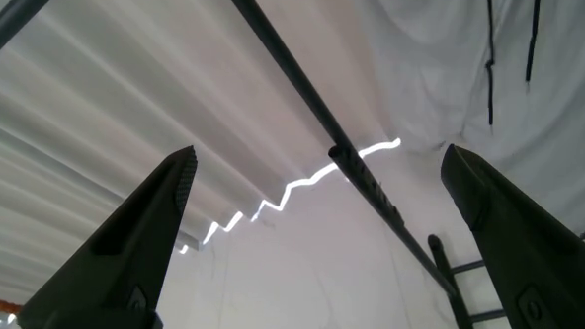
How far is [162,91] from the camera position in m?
1.095

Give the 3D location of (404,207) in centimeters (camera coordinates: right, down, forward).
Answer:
(40.5, 15.8, 115.0)

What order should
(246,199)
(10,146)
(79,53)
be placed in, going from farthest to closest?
(246,199) > (10,146) > (79,53)

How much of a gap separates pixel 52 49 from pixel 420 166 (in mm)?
1285

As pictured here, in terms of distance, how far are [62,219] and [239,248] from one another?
32.91 inches

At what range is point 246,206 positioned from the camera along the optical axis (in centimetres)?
152.3

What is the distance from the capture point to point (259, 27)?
0.329 metres

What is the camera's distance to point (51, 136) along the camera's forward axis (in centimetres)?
114.3

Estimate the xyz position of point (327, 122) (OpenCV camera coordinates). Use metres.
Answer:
(0.047, -0.056, 0.427)

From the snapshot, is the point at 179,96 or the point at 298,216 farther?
the point at 298,216

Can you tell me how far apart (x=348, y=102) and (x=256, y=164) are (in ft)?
1.553

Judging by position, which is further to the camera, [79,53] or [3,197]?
[3,197]

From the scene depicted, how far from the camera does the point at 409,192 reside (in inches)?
46.23

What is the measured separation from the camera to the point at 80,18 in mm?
893

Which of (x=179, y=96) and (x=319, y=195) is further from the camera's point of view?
(x=319, y=195)

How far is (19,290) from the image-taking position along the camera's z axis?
184.1 cm

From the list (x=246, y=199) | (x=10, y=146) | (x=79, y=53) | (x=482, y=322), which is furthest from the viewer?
(x=246, y=199)

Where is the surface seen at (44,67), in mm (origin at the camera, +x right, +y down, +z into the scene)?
(-763, -299, 971)

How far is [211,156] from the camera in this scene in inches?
52.01

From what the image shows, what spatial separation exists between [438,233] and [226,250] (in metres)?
0.953

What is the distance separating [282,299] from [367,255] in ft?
1.200

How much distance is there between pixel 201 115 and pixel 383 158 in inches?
29.71

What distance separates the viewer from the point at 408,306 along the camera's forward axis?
3.097ft
